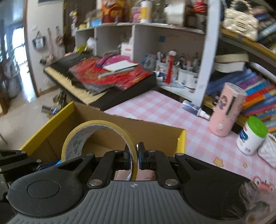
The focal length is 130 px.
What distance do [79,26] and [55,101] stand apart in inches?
34.52

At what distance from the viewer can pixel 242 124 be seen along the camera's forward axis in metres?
0.358

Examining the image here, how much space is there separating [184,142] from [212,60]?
0.339 metres

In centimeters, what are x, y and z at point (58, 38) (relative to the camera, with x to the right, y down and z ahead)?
(-133.8, -137.4, 173.5)

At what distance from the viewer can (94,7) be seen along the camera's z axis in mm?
1014

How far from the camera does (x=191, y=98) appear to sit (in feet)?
1.807

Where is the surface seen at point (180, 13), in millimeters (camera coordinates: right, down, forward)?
(156, -334, 306)

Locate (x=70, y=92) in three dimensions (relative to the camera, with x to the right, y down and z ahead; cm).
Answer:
(-29.4, -10.3, 54.8)

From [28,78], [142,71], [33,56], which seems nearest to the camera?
[142,71]

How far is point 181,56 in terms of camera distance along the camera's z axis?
649 mm

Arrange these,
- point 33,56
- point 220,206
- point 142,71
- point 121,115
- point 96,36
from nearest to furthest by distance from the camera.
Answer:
point 220,206 < point 121,115 < point 142,71 < point 96,36 < point 33,56

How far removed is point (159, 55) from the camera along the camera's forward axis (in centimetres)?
68.1

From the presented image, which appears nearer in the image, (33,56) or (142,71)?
(142,71)

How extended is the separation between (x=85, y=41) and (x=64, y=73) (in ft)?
2.003

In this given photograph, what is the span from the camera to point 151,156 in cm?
9.8

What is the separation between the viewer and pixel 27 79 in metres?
2.137

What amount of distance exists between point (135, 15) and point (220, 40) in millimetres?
467

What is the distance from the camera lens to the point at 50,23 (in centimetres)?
148.8

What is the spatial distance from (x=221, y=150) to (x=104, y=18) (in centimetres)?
89.2

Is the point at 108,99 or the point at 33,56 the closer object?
the point at 108,99

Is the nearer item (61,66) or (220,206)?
(220,206)

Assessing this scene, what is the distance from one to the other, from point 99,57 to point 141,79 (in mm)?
452

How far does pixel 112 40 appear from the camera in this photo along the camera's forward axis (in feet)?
3.079
